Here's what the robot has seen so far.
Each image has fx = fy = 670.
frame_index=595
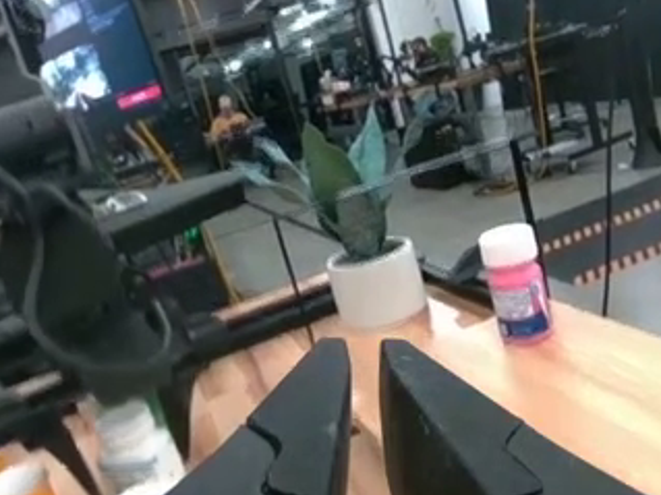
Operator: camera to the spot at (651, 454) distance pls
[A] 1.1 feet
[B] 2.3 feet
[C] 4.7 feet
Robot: A
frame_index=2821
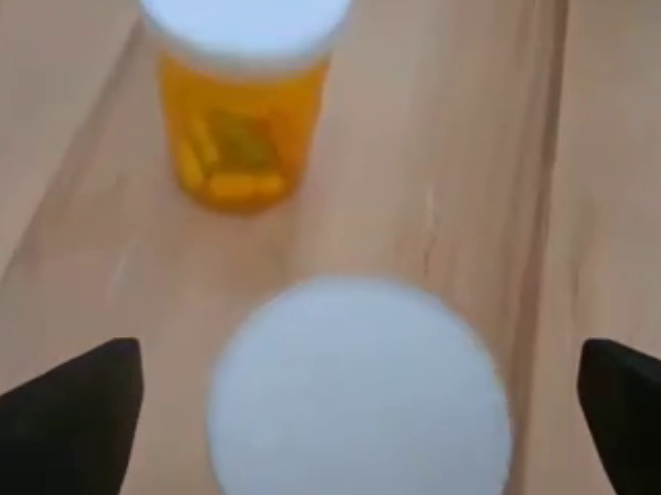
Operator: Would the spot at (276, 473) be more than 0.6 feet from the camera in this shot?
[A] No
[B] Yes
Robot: A
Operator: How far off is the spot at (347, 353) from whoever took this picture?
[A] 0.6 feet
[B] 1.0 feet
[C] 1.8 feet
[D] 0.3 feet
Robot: D
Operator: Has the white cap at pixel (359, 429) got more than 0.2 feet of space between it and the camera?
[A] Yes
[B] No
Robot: A
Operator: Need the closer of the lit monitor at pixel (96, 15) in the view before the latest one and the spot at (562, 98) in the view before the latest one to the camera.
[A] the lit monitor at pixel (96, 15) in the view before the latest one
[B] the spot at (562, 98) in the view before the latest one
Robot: A
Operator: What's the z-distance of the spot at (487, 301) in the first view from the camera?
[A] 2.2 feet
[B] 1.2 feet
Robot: A
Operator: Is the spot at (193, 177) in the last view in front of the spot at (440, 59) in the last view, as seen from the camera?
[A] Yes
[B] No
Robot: A
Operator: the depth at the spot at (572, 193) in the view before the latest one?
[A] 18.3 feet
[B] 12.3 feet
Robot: B
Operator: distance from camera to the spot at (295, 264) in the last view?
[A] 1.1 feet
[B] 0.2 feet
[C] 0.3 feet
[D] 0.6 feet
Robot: D
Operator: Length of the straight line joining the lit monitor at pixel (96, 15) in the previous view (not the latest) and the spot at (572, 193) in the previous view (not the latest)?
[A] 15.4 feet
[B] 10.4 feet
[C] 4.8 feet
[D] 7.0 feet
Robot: B
